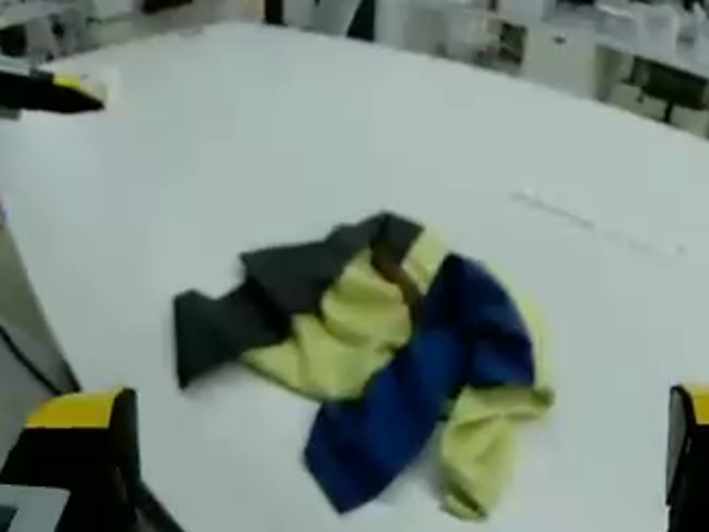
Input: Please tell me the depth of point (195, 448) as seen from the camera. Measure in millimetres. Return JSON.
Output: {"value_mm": 319}
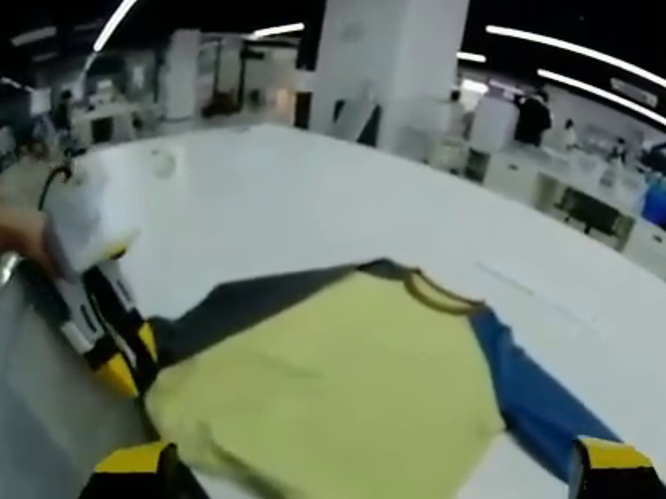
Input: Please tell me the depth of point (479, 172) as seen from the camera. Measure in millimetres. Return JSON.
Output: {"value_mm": 3372}
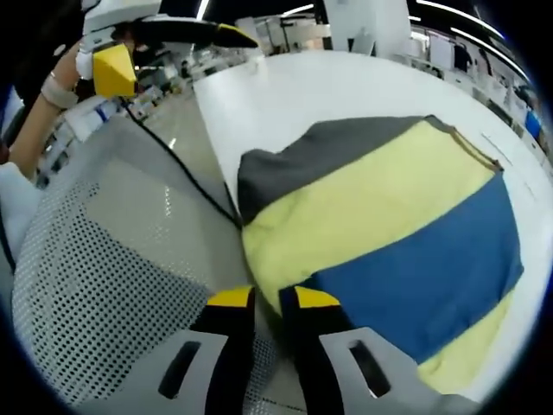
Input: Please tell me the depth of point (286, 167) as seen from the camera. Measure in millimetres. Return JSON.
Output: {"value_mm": 186}
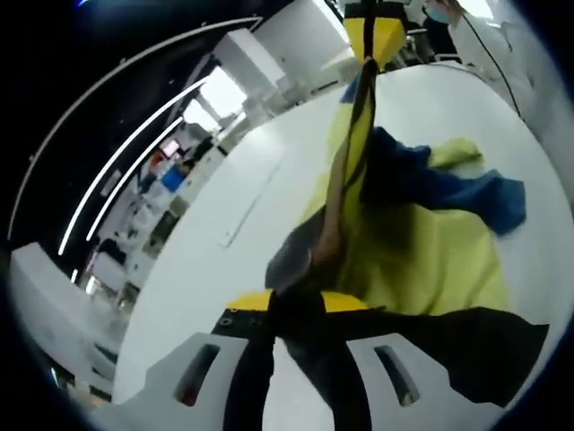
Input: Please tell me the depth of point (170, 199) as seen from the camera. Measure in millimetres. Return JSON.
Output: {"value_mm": 1873}
